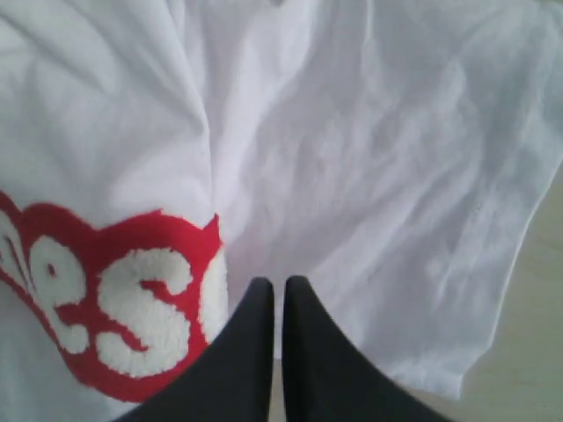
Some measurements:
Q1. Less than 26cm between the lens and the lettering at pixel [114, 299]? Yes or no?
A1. yes

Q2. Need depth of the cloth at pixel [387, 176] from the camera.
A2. about 18.0cm

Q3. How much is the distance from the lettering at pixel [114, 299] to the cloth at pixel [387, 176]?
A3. about 11.4cm

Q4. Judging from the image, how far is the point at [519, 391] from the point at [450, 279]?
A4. about 5.0cm

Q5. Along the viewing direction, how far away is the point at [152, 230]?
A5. about 14.5cm

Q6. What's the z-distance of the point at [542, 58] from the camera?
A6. about 16.0cm

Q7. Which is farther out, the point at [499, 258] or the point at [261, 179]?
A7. the point at [261, 179]

